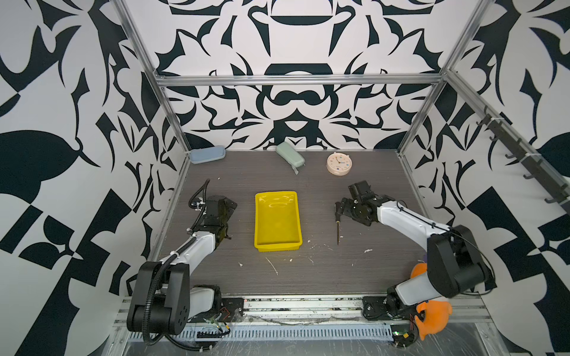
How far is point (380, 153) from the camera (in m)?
1.24
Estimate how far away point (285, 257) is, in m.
0.87
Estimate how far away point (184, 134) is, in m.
1.19
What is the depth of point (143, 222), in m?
0.90
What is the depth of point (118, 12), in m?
0.75
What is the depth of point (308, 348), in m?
0.69
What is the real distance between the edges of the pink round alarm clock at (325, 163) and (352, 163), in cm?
13.7
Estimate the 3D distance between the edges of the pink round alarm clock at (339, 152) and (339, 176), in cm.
13.9
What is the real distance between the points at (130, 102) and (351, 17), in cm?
85.4
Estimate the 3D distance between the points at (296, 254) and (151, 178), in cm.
68.4
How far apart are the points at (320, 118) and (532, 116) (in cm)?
73.1
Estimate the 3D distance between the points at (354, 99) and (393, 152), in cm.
40.5
